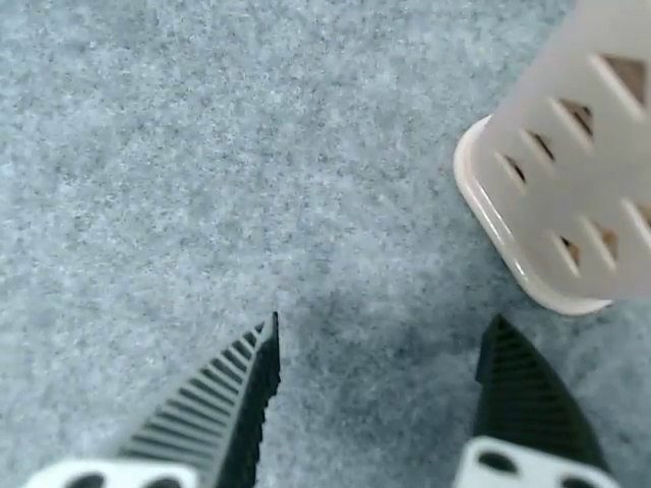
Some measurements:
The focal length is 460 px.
Estimate the depth separation of point (145, 303) relative to point (576, 406). 4.8 cm
